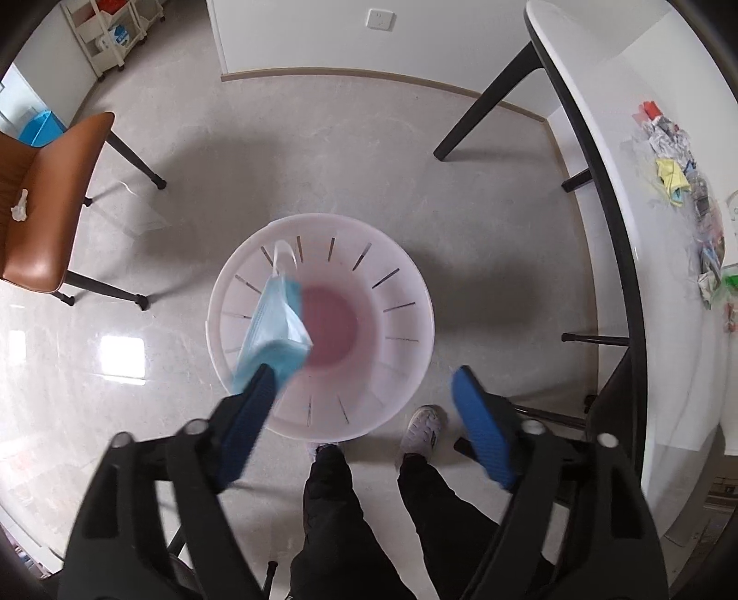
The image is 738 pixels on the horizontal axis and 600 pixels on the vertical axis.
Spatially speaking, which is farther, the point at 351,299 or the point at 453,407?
the point at 453,407

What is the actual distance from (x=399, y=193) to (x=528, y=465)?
0.947 meters

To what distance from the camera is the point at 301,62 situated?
0.856 m

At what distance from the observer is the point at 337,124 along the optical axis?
910mm

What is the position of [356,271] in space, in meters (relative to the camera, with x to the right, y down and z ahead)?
(-0.011, -0.044, 0.423)

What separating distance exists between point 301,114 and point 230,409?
1.110 meters

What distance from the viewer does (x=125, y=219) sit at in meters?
0.736

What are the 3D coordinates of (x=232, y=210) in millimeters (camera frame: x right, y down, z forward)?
(-422, -290, 812)

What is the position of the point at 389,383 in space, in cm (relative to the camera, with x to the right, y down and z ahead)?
(3.2, 10.6, 35.0)

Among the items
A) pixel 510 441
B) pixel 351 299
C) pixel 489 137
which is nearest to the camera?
pixel 510 441

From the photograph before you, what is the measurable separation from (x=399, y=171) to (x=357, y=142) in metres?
0.190

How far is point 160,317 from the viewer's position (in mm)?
735

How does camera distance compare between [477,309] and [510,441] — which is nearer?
[510,441]

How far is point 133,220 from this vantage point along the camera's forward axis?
0.742 metres

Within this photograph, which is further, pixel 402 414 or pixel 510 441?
pixel 402 414

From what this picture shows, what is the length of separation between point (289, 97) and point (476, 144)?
79.7 cm

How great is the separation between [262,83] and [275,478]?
1.495 metres

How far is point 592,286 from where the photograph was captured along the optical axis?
104.4 cm

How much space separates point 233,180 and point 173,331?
52.9 cm

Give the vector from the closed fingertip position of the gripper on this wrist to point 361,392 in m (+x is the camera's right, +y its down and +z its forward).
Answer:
(-0.003, 0.094, 0.252)

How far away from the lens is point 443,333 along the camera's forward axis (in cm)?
87.6

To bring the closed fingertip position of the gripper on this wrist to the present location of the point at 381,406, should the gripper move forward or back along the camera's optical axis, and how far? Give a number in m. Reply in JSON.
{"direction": "forward", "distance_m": 0.188}

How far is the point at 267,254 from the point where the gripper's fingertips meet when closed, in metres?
0.258

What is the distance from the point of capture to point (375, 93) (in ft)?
3.155

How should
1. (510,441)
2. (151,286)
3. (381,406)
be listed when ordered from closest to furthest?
(510,441)
(381,406)
(151,286)

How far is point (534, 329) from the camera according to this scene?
0.941 metres

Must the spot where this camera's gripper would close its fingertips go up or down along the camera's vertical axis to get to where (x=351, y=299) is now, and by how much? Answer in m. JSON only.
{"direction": "up", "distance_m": 0.037}
